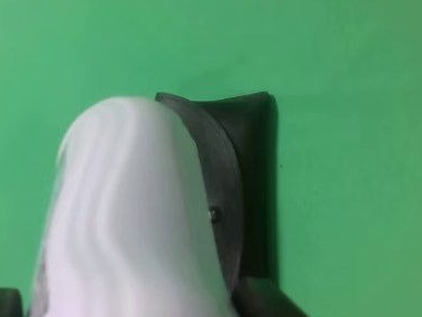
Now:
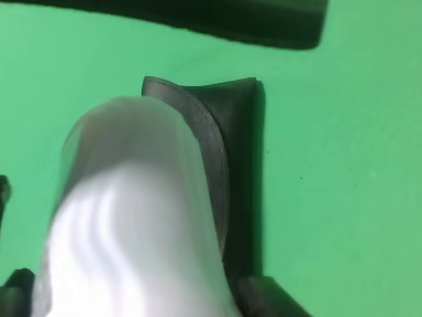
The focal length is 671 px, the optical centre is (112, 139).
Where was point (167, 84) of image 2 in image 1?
[179, 100]
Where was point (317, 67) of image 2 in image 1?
[329, 81]
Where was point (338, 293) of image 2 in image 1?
[355, 306]
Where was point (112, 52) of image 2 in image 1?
[124, 69]
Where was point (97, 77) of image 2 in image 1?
[110, 94]
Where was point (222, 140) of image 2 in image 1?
[235, 155]
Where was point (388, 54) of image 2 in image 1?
[399, 67]
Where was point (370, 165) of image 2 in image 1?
[384, 177]
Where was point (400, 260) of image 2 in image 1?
[417, 272]
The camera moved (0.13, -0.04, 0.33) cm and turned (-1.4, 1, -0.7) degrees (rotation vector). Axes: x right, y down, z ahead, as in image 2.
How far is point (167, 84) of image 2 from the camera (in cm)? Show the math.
Match in image 1: (179, 100)
Lens distortion: small
With the camera's turn undone = (179, 100) rotated by (1.4, -1, 0.7) degrees = (168, 84)
Shift in x = 168 − 167 = 1 px, too small to triangulate
Depth ≈ 45.4 cm
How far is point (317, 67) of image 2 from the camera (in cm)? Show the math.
Match in image 1: (329, 81)
Lens distortion: small
With the camera's turn undone = (329, 81) rotated by (1.4, -1, 0.7) degrees = (317, 67)
Shift in x = 317 − 317 = 0 px, too small to triangulate
Depth ≈ 39.2 cm
